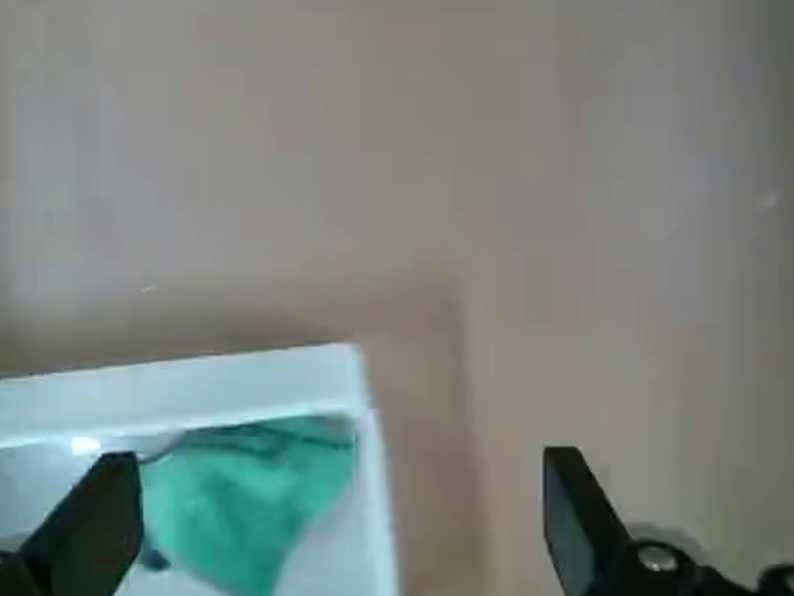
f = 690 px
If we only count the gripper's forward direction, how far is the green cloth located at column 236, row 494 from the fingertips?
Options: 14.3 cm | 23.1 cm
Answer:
23.1 cm
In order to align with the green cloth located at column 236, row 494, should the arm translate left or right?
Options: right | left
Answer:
left
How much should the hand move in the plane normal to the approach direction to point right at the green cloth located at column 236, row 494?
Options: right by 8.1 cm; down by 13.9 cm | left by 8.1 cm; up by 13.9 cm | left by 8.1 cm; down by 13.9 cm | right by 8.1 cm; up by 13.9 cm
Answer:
left by 8.1 cm; down by 13.9 cm
